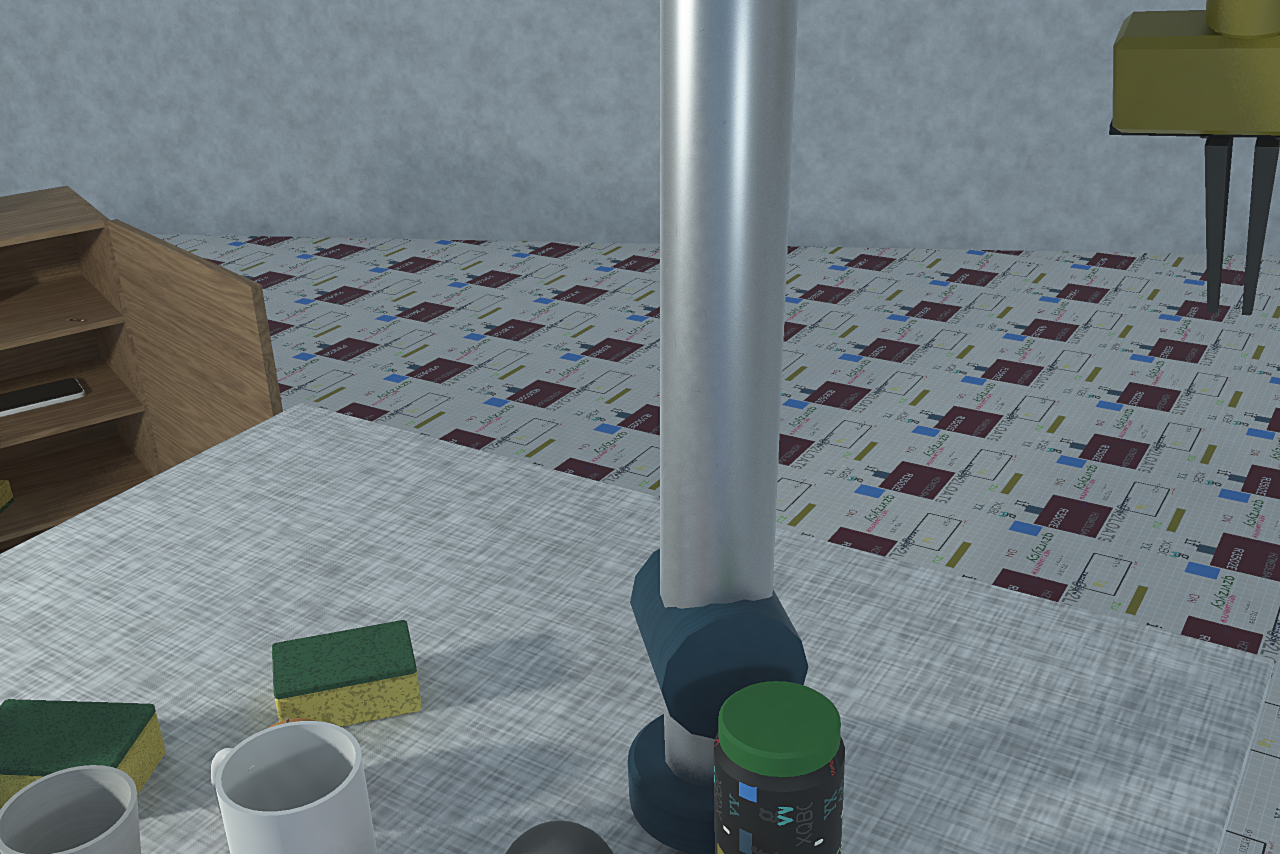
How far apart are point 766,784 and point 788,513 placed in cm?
180.9

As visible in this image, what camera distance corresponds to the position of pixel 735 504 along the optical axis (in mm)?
674

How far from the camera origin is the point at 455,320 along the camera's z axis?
3432 mm

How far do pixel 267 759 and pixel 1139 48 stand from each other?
1.917 feet

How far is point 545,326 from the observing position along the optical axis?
336.7 centimetres

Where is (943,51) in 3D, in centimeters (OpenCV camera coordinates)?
(84.3, -104.3, 359.5)

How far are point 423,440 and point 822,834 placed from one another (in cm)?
72.0

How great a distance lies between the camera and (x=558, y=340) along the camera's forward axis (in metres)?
3.27

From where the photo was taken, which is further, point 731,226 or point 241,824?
point 241,824

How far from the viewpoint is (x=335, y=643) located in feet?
2.94

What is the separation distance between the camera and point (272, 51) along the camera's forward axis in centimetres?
393.5

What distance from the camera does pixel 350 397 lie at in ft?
9.82

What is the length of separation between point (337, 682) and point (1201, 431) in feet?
7.48

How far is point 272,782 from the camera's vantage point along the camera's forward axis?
717mm

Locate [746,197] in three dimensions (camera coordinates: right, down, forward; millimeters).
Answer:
(50, -107, 606)

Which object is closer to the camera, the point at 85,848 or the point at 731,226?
the point at 731,226

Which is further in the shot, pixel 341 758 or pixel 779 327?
pixel 341 758
